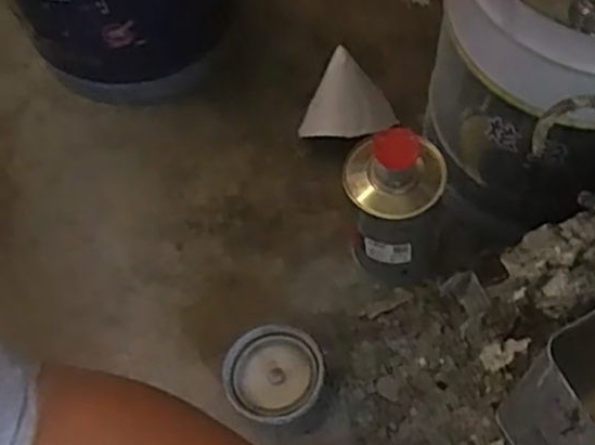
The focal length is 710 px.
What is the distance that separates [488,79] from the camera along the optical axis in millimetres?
619

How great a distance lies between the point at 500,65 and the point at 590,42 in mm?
90

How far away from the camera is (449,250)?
31.05 inches

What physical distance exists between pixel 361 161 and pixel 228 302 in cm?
22.7

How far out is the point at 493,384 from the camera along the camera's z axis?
2.377 feet

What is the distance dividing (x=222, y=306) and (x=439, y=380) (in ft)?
0.823

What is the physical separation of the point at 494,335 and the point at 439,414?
0.351ft

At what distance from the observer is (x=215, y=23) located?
92.0 centimetres

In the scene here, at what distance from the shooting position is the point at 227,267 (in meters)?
0.833

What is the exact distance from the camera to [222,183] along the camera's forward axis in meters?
0.877

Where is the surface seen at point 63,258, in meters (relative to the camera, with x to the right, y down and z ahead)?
(-0.255, 0.043, 0.862)

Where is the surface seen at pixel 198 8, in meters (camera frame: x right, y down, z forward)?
(-0.108, -0.250, 0.894)

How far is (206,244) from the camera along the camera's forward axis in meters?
0.847

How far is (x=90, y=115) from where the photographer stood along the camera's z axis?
0.943m

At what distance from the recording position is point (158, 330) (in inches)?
31.36

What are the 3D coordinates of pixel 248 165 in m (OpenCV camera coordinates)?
(-0.052, -0.066, 0.881)

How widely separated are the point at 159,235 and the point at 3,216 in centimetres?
18.3
